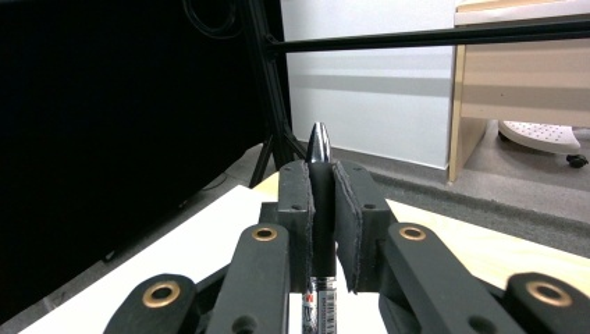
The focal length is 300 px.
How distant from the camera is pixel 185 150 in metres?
1.376

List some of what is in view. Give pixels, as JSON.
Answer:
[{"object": "black pen", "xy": [320, 209]}]

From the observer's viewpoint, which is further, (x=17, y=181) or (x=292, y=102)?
(x=292, y=102)

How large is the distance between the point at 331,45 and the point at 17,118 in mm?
1024

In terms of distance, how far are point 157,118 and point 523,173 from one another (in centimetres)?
163.5

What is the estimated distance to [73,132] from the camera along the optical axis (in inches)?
40.35

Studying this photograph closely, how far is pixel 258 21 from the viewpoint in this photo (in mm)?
1229

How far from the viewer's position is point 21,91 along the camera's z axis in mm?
899

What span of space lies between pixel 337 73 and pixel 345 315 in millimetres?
1338

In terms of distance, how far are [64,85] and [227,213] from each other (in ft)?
2.962

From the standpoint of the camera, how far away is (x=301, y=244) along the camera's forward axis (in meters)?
0.076

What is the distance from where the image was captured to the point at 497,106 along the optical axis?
1.146 metres

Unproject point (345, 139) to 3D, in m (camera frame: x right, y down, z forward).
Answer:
(0.276, -0.144, 1.632)

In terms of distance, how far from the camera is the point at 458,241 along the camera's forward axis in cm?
34.8

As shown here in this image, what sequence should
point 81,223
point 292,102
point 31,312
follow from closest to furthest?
point 81,223 → point 31,312 → point 292,102

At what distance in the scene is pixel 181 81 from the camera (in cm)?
127.9

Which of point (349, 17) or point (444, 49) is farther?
point (349, 17)

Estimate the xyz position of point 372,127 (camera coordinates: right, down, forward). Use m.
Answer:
(0.383, -0.194, 1.492)
